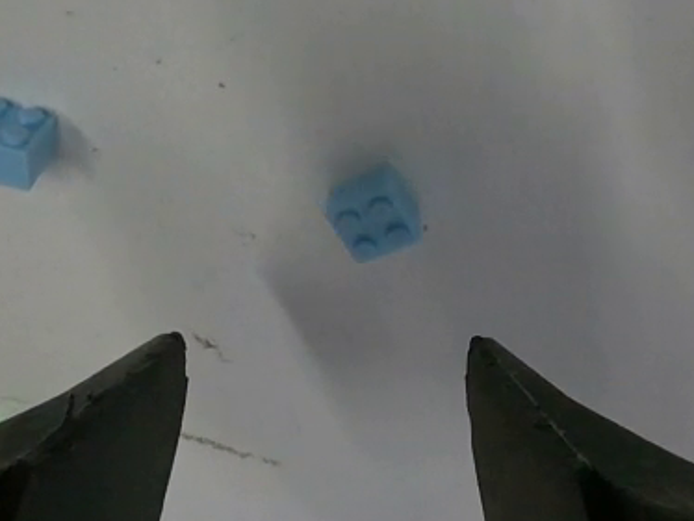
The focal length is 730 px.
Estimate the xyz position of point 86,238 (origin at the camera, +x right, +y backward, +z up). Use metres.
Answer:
(-0.065, -0.182, 0.006)

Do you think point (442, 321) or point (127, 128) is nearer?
point (127, 128)

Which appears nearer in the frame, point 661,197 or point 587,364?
point 661,197

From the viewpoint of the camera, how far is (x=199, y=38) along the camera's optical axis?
0.478 ft

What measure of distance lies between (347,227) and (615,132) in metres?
0.060

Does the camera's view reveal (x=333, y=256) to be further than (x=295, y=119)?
Yes

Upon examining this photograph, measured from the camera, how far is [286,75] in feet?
0.491

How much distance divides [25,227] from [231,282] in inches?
2.07

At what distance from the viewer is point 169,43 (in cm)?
14.7

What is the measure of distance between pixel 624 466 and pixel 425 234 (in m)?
0.099

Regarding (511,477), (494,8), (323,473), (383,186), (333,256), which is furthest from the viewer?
(323,473)

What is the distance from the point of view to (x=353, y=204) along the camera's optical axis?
0.160m

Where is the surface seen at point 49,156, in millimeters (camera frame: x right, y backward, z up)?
(-67, -163, 23)

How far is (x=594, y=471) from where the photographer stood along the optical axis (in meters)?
0.078

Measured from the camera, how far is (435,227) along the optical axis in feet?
0.567

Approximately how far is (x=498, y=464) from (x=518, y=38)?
81 mm

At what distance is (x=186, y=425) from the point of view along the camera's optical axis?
0.752 feet

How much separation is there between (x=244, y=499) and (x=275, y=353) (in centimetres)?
7.8

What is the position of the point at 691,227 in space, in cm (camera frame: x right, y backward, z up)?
(8.0, -16.8, 0.8)

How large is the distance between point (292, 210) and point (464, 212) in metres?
0.040

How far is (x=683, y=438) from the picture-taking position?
21.7 cm

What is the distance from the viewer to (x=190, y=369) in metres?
0.212

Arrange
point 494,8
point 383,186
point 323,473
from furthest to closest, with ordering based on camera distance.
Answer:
1. point 323,473
2. point 383,186
3. point 494,8
